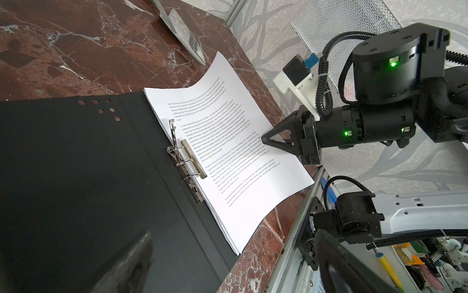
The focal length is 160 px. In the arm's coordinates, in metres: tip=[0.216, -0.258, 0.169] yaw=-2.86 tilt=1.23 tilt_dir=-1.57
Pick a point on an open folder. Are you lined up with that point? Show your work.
Open folder: pixel (76, 165)
Spot straight below the gripper: (148, 263)
Offset right in the image ≈ -0.106 m
Offset up in the image ≈ 0.084 m
Image right, in the arm's axes = (cos(yaw), sin(yaw)) = (cos(-2.86), sin(-2.86)) = (-0.961, -0.278)
Image up, in the arm's axes = (-sin(yaw), cos(yaw)) = (0.278, -0.961)
Move = offset right * image right + offset up * image up = -0.106 * (-0.961, -0.278) + 0.084 * (0.278, -0.961) = (0.125, -0.051) m
New position = tip + move = (0.216, -0.258) + (0.125, -0.051) = (0.341, -0.309) m
Distance to move = sqrt(0.125^2 + (-0.051)^2) = 0.135 m
Lined up (within 0.02 m)? 0.135 >= 0.02, so no
